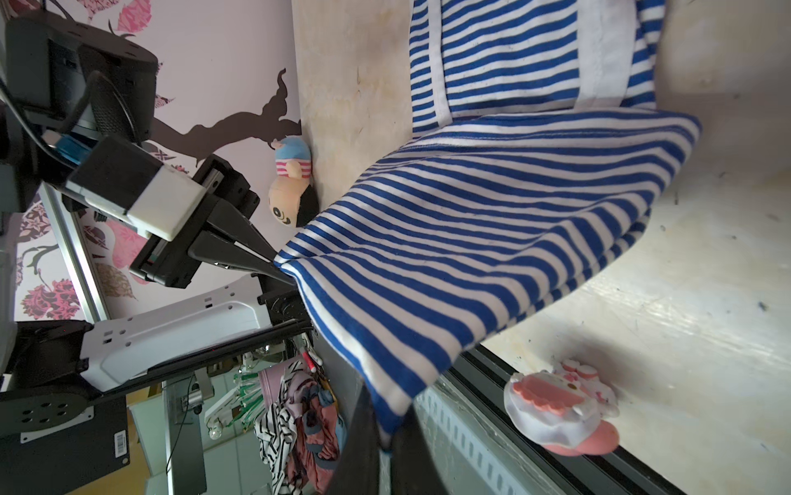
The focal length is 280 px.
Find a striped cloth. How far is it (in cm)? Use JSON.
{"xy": [487, 217], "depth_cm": 14.1}
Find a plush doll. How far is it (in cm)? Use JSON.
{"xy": [292, 193], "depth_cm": 56.6}
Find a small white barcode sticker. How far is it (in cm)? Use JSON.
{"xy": [122, 434], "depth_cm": 67.6}
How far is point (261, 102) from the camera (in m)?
0.640
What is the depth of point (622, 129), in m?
0.133
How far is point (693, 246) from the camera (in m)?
0.135
